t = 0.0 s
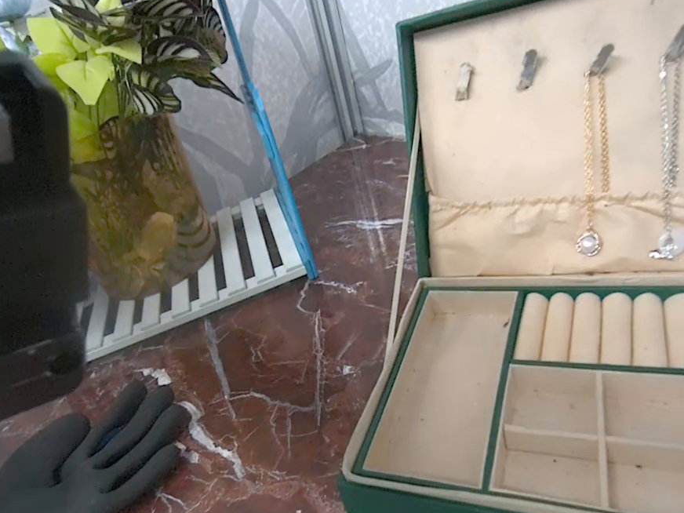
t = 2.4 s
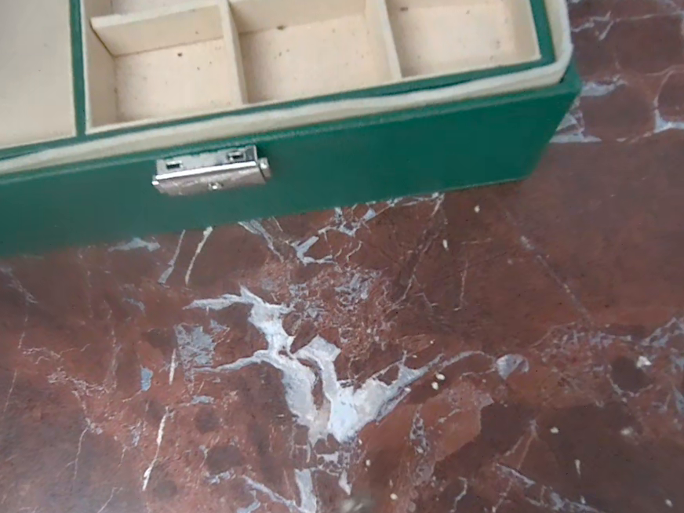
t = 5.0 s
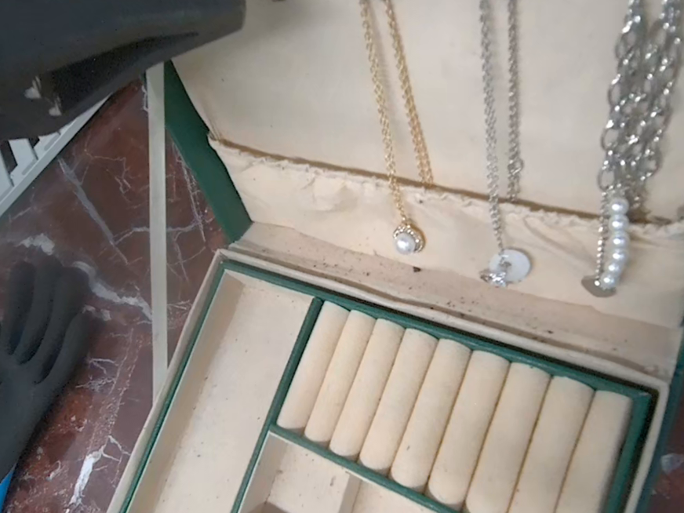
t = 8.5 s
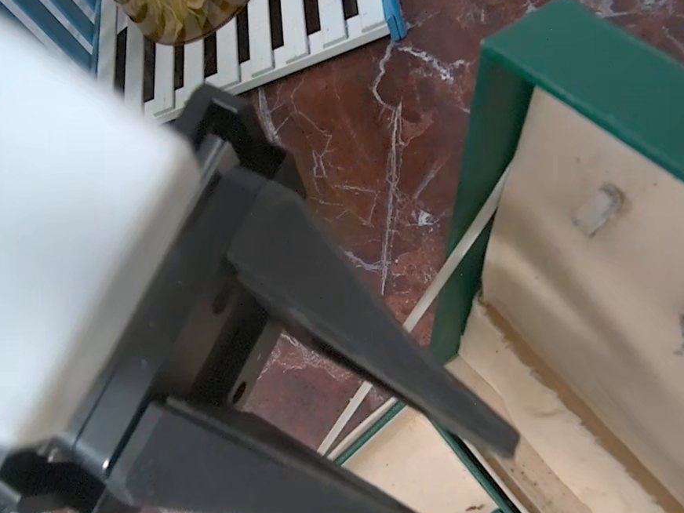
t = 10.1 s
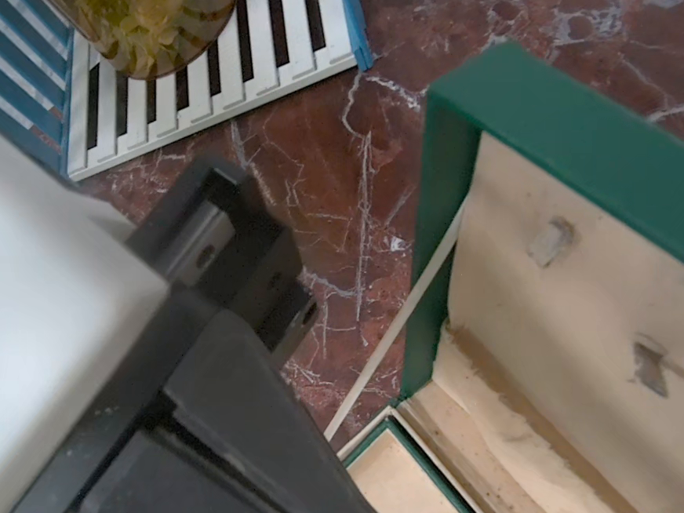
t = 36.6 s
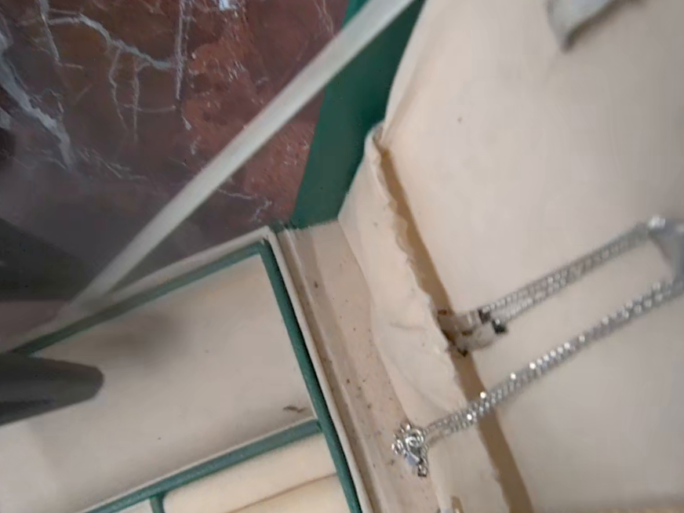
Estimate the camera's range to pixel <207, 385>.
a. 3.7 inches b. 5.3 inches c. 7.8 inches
c. 7.8 inches
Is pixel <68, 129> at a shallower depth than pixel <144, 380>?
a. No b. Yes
a. No
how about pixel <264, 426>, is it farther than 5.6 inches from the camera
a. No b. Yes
b. Yes
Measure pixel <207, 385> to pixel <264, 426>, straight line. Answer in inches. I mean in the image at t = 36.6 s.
1.1 inches.
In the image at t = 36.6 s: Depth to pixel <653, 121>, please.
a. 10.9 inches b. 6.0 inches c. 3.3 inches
c. 3.3 inches
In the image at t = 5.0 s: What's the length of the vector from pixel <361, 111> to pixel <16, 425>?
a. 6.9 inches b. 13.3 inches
b. 13.3 inches
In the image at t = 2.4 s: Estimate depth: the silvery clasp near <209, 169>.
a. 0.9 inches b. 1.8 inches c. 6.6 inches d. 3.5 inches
c. 6.6 inches
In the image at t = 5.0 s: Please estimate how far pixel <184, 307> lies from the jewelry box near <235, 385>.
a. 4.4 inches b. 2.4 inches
a. 4.4 inches
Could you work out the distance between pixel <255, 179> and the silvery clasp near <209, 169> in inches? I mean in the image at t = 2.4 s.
0.6 inches.
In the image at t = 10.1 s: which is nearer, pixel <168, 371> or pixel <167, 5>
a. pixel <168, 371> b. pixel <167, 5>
a. pixel <168, 371>
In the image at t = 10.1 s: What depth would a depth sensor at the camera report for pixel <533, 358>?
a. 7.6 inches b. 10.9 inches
a. 7.6 inches
